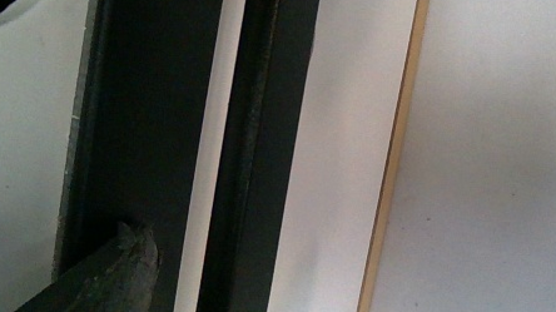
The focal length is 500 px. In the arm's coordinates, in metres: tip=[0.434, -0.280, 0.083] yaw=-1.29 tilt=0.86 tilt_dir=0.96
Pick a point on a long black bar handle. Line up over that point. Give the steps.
Long black bar handle: at (248, 129)
Spot straight below the gripper: (514, 224)
Offset right in the picture ≈ -0.004 m
Offset up in the picture ≈ 0.019 m
Picture right, in the arm's axes = (cos(yaw), sin(yaw)) = (cos(-1.29), sin(-1.29)) = (0.277, -0.961)
Picture up, in the arm's axes = (-sin(yaw), cos(yaw)) = (0.961, 0.277)
Move = offset right * picture right + offset up * picture up = -0.004 * (0.277, -0.961) + 0.019 * (0.961, 0.277) = (0.017, 0.009) m
Target = tip + move = (0.434, -0.280) + (0.017, 0.009) = (0.451, -0.271) m
Distance to move = sqrt(0.017^2 + 0.009^2) = 0.019 m
Lined up before moving (within 0.02 m)? 0.019 < 0.02, so yes
